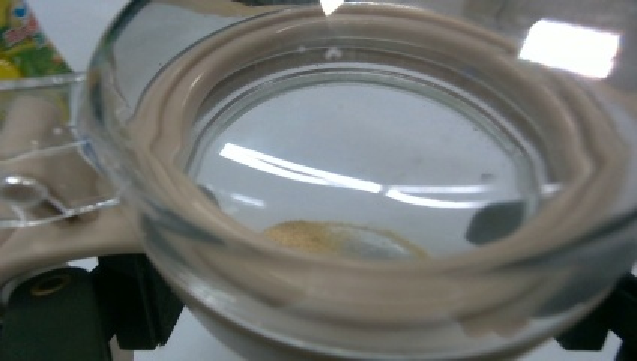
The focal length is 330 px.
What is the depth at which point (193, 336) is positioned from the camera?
0.470 feet

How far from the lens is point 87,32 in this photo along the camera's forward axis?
34.5cm

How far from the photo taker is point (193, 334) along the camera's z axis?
144 millimetres
